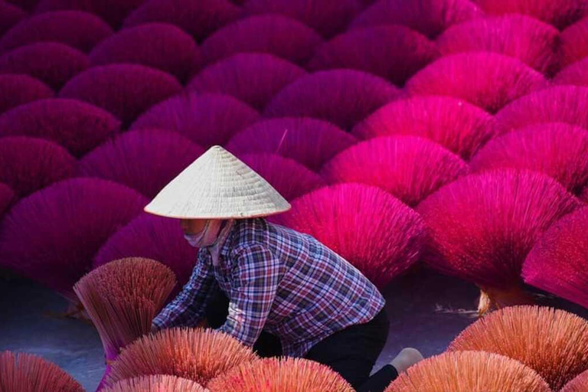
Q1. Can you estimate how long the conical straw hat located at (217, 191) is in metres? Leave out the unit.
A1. 0.37

